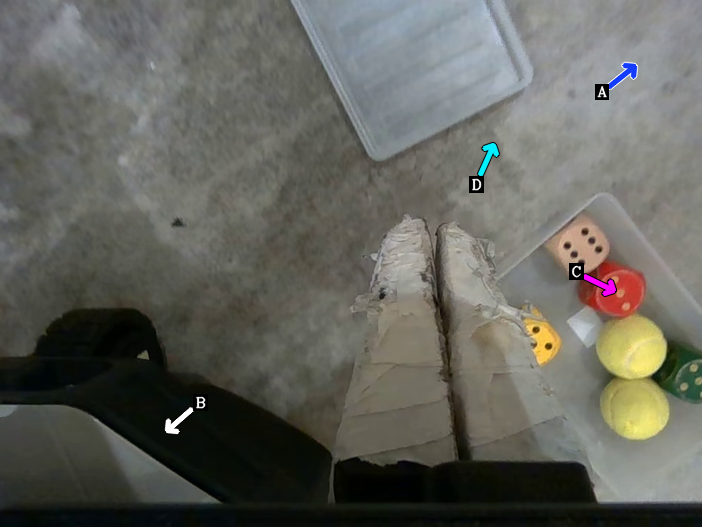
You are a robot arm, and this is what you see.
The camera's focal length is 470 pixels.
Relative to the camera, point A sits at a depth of 0.44 m.
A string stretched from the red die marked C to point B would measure 0.40 m.
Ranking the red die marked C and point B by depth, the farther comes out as the red die marked C.
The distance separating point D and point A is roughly 0.16 m.
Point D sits 0.47 m from the camera.
